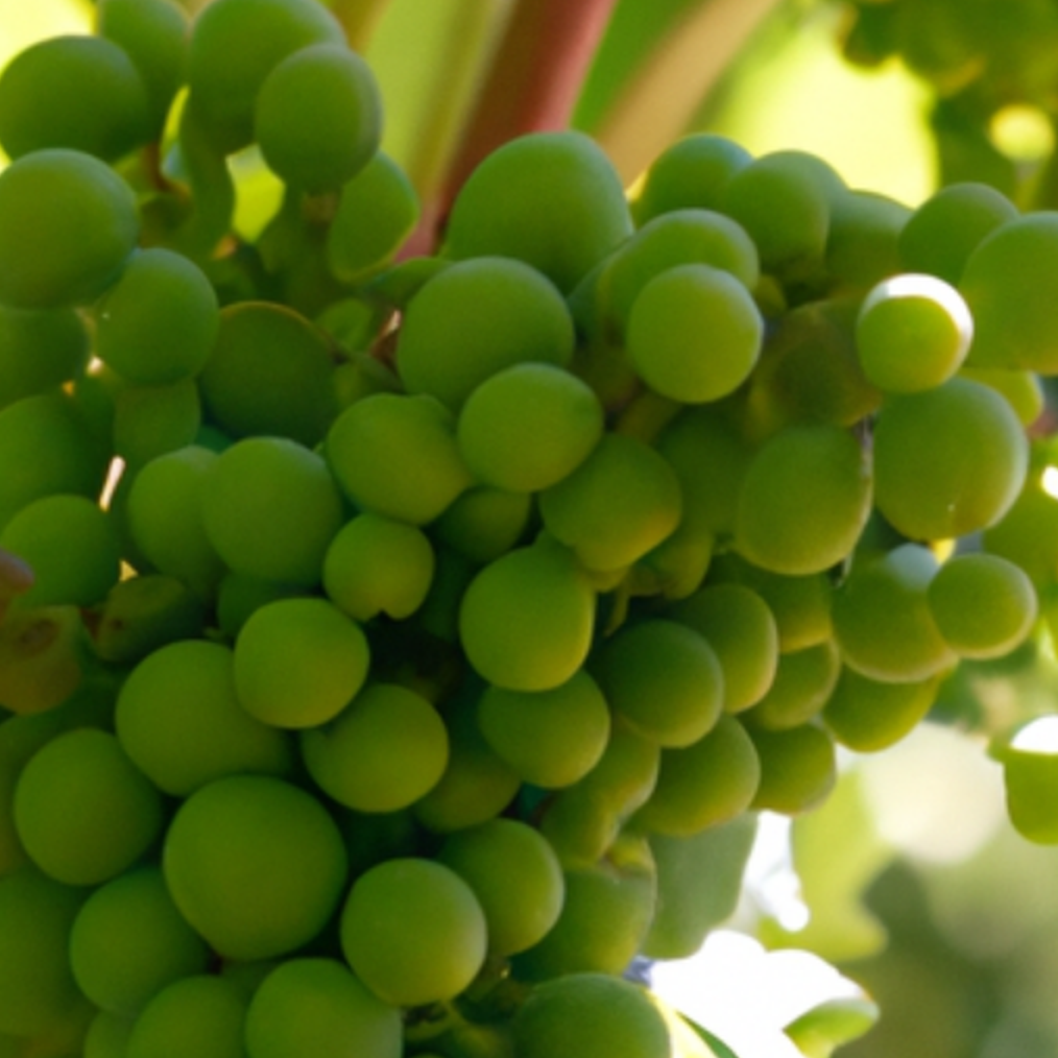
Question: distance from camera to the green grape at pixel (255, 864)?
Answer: 19.2 cm.

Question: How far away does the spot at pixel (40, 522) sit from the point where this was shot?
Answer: 20.5 cm.

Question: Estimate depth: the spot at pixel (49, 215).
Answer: 20.4 cm.

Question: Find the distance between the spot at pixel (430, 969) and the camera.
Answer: 19.1 cm.

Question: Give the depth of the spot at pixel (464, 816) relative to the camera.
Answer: 20.5 cm.

